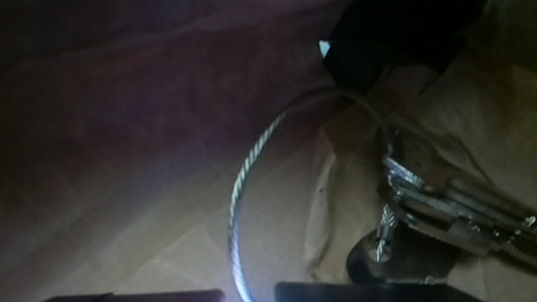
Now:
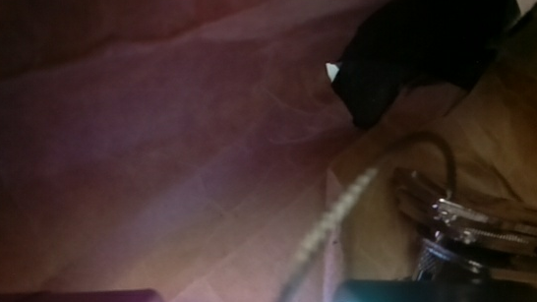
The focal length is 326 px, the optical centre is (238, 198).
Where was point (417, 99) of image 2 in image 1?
[397, 77]
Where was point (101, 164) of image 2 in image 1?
[118, 127]
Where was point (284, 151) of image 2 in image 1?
[277, 119]
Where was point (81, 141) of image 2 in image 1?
[101, 107]
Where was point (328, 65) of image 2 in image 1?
[320, 42]
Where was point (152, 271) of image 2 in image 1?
[159, 217]
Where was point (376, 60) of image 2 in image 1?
[363, 39]
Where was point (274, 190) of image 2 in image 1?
[266, 154]
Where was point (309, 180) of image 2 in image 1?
[296, 146]
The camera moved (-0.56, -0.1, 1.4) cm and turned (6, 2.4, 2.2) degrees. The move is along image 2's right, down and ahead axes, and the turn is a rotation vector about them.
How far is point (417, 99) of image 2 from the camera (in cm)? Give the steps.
In image 1: (397, 77)
Lens distortion: too large to triangulate
Estimated depth ≈ 8.1 cm
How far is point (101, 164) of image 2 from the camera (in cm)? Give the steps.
In image 1: (118, 127)
Lens distortion: small
Without the rotation = (118, 127) rotated by (-6, -2.4, -2.2) degrees = (102, 166)
Parallax in y = 166 − 164 = 2 px, too small to triangulate
Estimated depth ≈ 7.1 cm
